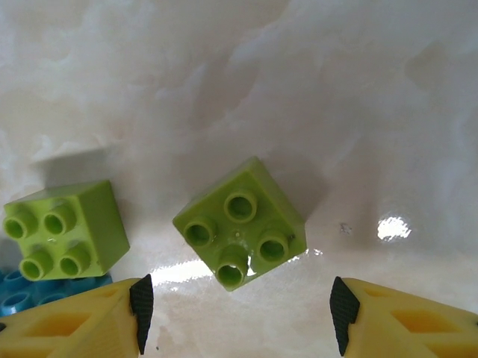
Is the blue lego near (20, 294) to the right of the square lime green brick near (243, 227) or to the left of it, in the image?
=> left
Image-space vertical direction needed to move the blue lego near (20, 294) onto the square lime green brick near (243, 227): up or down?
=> up
